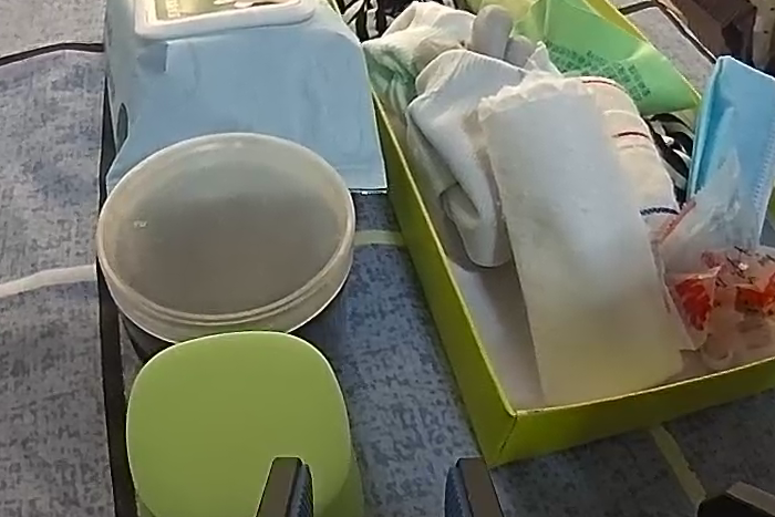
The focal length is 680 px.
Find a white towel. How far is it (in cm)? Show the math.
Location: (588, 276)
Endpoints: (541, 76), (617, 394)
Size in the image = √((617 - 541)² + (394 - 76)²) = 327 px
True size ≈ 9.9 cm
Depth = focal length × true size / size in the image = 680 × 9.9 / 327 = 20.6 cm
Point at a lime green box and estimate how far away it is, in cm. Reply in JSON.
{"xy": [508, 431], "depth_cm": 18.0}
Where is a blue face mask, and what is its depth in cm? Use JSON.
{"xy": [742, 121], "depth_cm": 21.5}
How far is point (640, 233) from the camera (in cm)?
20.3
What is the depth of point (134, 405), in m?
0.14
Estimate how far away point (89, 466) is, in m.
0.19
